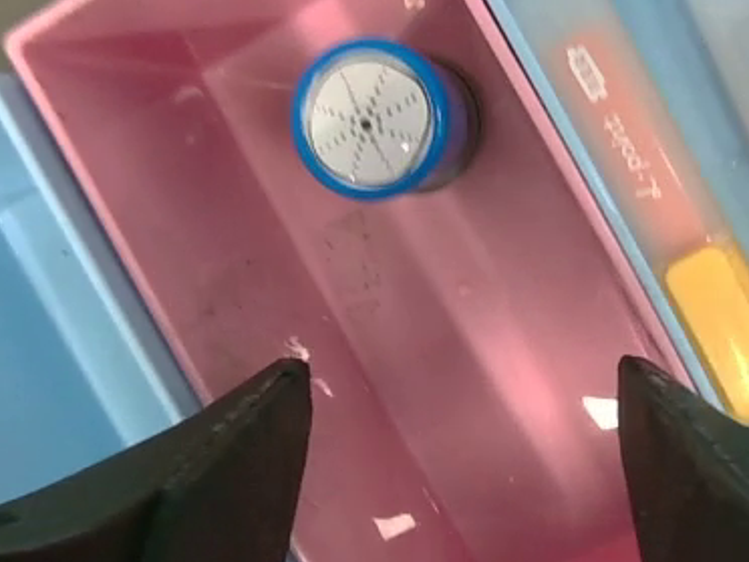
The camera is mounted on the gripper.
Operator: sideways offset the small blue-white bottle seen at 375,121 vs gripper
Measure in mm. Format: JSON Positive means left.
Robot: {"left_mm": 14}
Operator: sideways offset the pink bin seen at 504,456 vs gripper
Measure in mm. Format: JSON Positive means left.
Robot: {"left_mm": -12}
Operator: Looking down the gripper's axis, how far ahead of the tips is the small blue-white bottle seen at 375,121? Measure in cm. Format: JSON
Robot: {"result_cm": 2.2}
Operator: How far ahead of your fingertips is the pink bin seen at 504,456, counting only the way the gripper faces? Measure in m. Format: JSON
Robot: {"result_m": 0.014}
